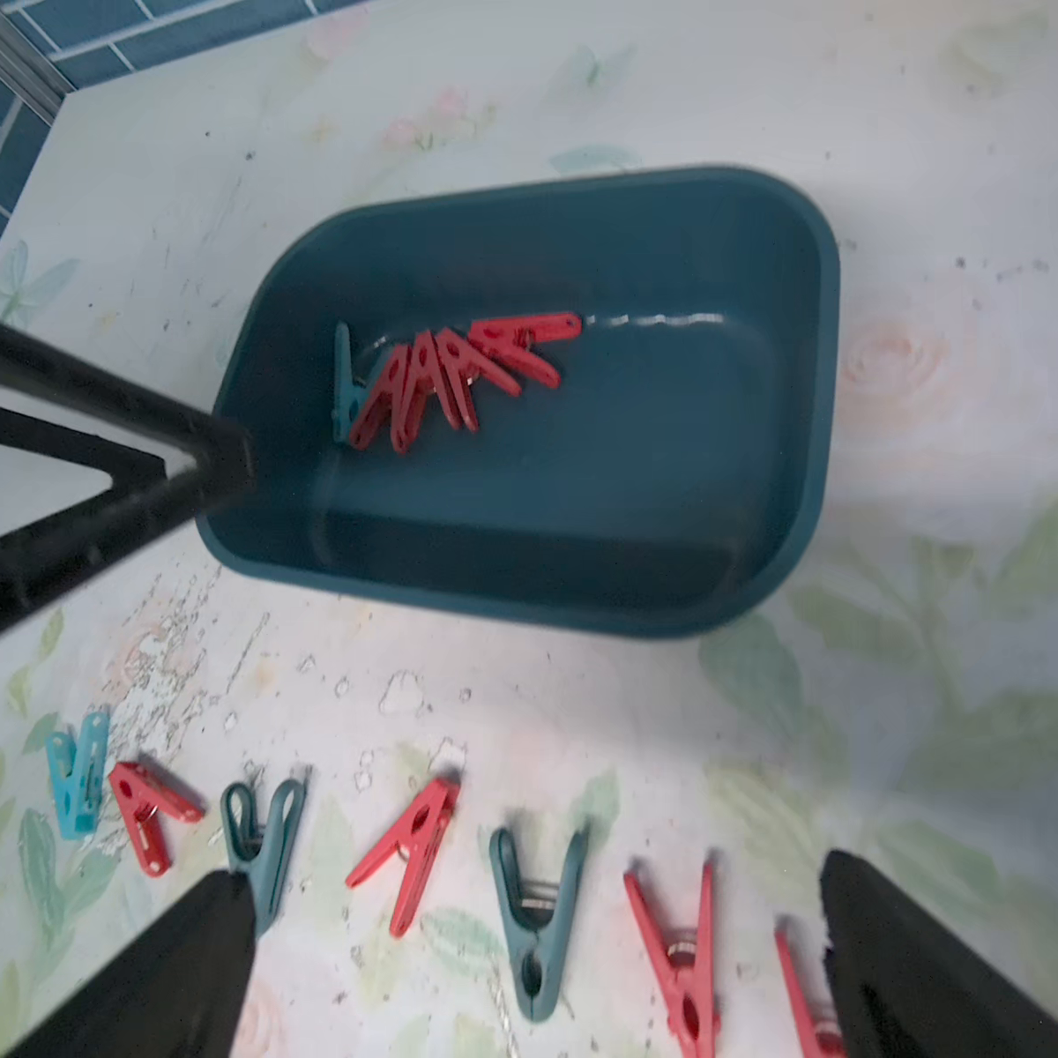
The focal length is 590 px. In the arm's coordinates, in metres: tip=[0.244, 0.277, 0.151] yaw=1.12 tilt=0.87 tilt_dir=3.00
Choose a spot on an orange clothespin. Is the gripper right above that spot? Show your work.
Orange clothespin: at (414, 835)
Spot straight below the gripper: (650, 832)
Error right in the picture ≈ -0.089 m
Error up in the picture ≈ -0.003 m
Picture right, in the arm's axes = (cos(yaw), sin(yaw)) = (cos(1.12), sin(1.12)) = (0.436, 0.900)
Picture up, in the arm's axes = (-sin(yaw), cos(yaw)) = (-0.900, 0.436)
Move = error right * picture right + error up * picture up = -0.089 * (0.436, 0.900) + (-0.003) * (-0.900, 0.436) = (-0.036, -0.081) m
Goal = tip + move = (0.244, 0.277) + (-0.036, -0.081) = (0.208, 0.196) m
Distance to move = sqrt((-0.036)^2 + (-0.081)^2) = 0.089 m
Lined up (within 0.02 m)? 0.089 >= 0.02, so no
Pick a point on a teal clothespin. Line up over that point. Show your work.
Teal clothespin: at (538, 942)
Spot straight below the gripper: (650, 832)
Error right in the picture ≈ -0.039 m
Error up in the picture ≈ -0.034 m
Picture right, in the arm's axes = (cos(yaw), sin(yaw)) = (cos(1.12), sin(1.12)) = (0.436, 0.900)
Picture up, in the arm's axes = (-sin(yaw), cos(yaw)) = (-0.900, 0.436)
Move = error right * picture right + error up * picture up = -0.039 * (0.436, 0.900) + (-0.034) * (-0.900, 0.436) = (0.014, -0.050) m
Goal = tip + move = (0.244, 0.277) + (0.014, -0.050) = (0.258, 0.227) m
Distance to move = sqrt(0.014^2 + (-0.050)^2) = 0.052 m
Lined up before the move (within 0.02 m)? 0.052 >= 0.02, so no
